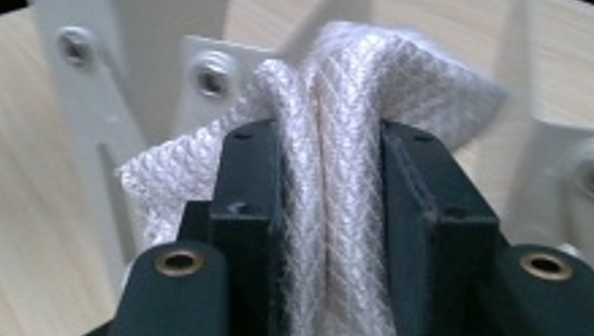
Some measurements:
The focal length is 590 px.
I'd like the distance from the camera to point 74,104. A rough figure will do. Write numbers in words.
Sixteen centimetres.

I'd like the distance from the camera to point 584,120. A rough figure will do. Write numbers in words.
Thirty-eight centimetres.

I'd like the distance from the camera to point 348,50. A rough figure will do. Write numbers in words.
Nine centimetres.

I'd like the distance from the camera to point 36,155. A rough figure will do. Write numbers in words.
Thirty-four centimetres.

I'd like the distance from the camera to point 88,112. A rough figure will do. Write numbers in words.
Sixteen centimetres.

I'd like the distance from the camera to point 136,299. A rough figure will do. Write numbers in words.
Six centimetres.

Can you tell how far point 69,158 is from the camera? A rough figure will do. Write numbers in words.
Thirty-four centimetres.

